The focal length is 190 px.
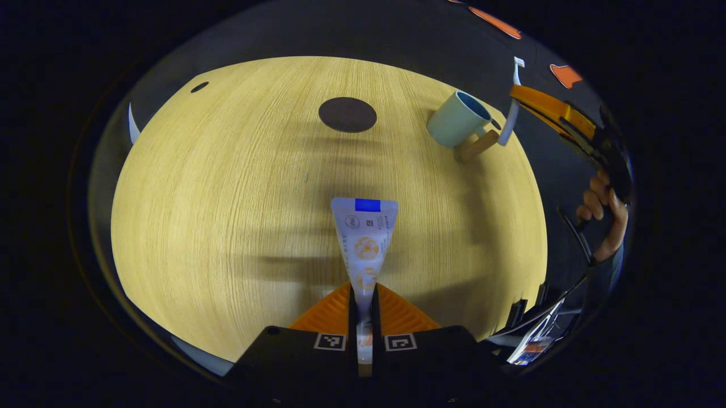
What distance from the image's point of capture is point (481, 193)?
0.816 feet

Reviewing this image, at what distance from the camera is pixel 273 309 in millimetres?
140

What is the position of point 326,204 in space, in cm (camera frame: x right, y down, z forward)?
(-3.6, -0.3, 18.3)

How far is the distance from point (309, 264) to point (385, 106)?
0.901 feet

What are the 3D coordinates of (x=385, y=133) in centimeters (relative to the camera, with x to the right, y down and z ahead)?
(3.3, -11.6, 22.9)

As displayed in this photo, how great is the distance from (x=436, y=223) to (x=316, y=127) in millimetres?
202

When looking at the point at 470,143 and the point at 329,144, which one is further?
the point at 470,143

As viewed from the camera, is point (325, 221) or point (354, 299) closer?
point (354, 299)

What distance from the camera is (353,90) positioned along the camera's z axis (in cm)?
24.0

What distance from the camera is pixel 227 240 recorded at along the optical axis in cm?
14.6

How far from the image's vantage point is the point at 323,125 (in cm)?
20.8

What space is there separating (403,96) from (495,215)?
0.944 ft

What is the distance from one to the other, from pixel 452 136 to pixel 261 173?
271 millimetres

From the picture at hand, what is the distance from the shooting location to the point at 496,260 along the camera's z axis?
22.1 cm

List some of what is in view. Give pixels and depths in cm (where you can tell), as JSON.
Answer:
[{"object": "pale green cup", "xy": [458, 119], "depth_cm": 20.5}, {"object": "wooden desktop", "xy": [227, 198], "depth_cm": 15.6}, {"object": "dark round coaster", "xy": [347, 114], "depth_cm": 22.3}, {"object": "white toothbrush", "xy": [510, 113]}, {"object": "white toothpaste tube", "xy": [364, 244], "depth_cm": 11.0}]

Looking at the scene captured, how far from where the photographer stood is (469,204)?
234 mm

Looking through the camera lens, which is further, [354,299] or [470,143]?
[470,143]

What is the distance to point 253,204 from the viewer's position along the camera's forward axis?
0.163 m
